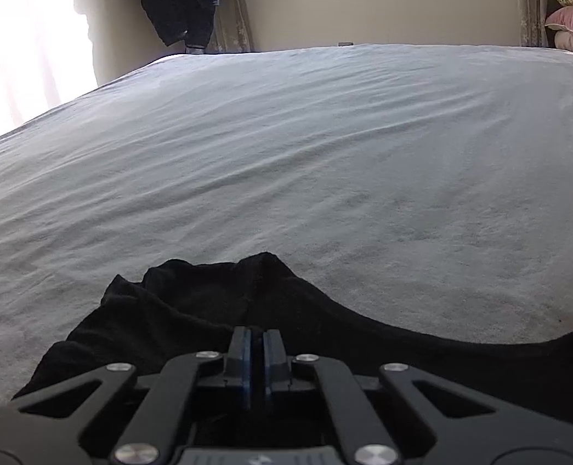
Question: From where this photo was taken, how far away is the point at (349, 245)? Reply in plain English.
Answer: Estimated at 0.259 meters.

Question: Give an estimate of the distance between the point at (50, 149) and the point at (21, 347). Reply in plain English.
Answer: Around 0.576 meters.

Question: So how far is the point at (105, 322) from the point at (349, 245)? Reply in plain English.
Answer: Around 0.154 meters, point to point.

Question: what is distance of the point at (61, 140) to the camera
Reply in plain English.
Answer: 0.701 meters or so.

Question: dist the point at (61, 140) to the point at (223, 205)? Reply in plain English.
Answer: Approximately 0.555 meters.

